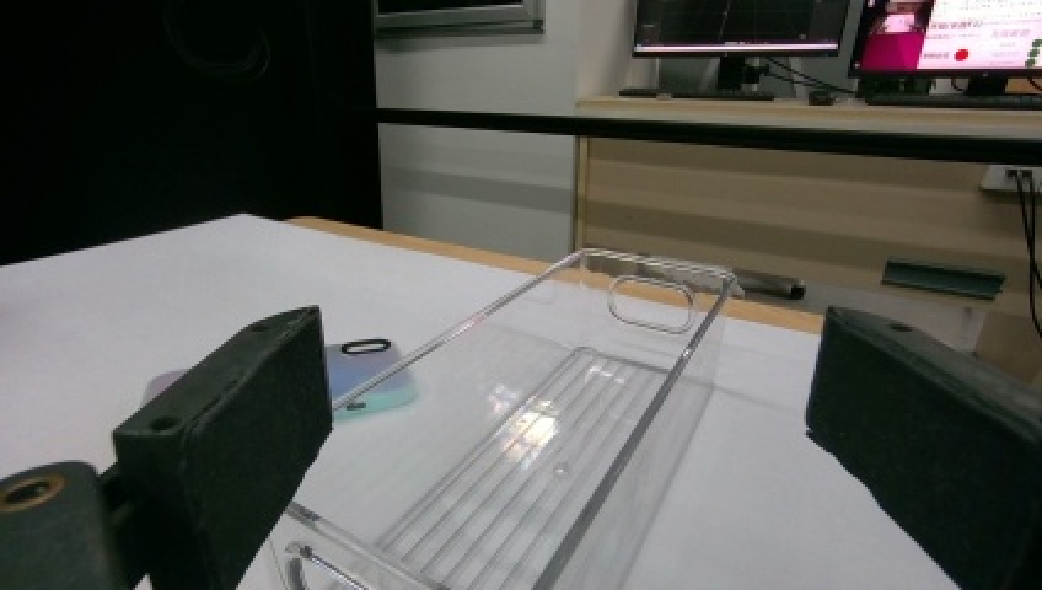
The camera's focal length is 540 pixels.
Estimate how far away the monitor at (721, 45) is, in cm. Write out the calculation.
Physical size ≈ 56.4 cm
Edges: (635, 45), (839, 45)
Size in the image = 839 - 635 = 204 px
Distance from the camera = focal length * physical size / size in the image = 540 * 56.4 / 204 = 149.3 cm
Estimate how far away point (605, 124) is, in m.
1.139
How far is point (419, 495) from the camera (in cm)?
23.6
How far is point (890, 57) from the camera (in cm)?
138.1
